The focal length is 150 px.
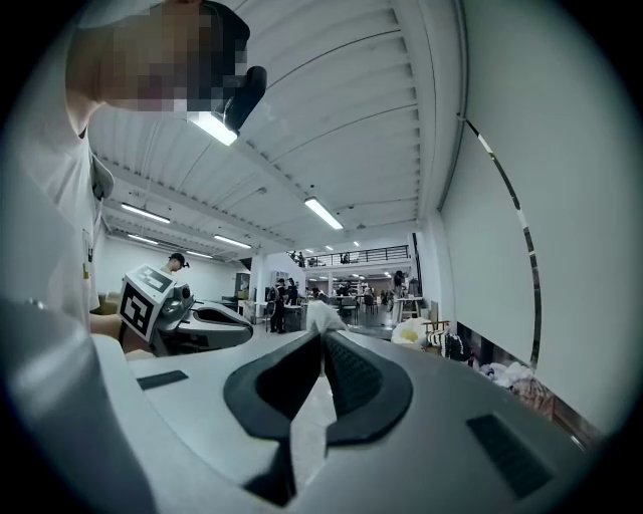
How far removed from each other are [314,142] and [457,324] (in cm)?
314.9

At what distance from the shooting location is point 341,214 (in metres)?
3.171

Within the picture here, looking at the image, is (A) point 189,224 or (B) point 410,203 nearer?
(B) point 410,203

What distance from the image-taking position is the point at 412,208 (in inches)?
111.40

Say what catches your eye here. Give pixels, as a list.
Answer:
- tea bag (324, 314)

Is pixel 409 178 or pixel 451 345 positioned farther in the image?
pixel 409 178

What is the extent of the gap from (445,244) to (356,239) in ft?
7.197

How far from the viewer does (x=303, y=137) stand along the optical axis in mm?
1438

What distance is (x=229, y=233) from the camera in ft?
13.298

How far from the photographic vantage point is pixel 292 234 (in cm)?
420.0

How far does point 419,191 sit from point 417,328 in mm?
2606

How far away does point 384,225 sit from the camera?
3635mm

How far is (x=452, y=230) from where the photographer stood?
174.9cm

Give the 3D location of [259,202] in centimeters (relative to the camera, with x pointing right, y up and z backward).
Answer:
(-122.2, 99.5, -265.8)

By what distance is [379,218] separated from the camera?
10.900ft

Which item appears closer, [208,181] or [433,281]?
[208,181]

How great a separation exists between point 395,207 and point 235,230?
4.066 meters

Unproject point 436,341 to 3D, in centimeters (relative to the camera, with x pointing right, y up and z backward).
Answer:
(111.9, -87.0, -119.3)
